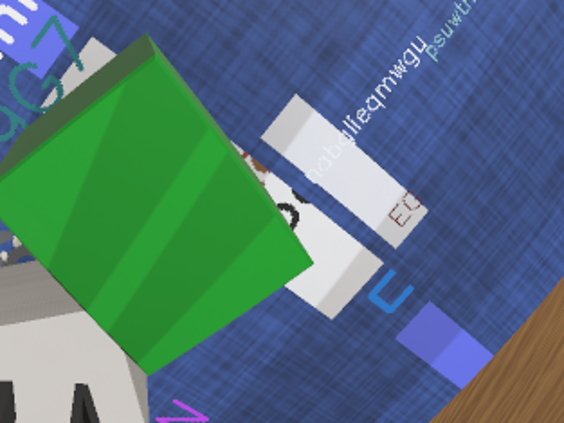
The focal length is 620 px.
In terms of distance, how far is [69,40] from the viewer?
170 mm

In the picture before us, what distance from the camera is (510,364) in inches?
10.20

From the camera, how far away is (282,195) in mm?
204

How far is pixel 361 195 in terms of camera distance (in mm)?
210

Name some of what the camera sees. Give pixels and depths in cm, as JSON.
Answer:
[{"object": "block", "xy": [58, 357], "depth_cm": 16.1}]

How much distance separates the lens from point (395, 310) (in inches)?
9.09

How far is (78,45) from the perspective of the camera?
0.562 feet

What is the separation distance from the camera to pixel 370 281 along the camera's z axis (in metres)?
0.22

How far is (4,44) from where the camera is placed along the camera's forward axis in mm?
165
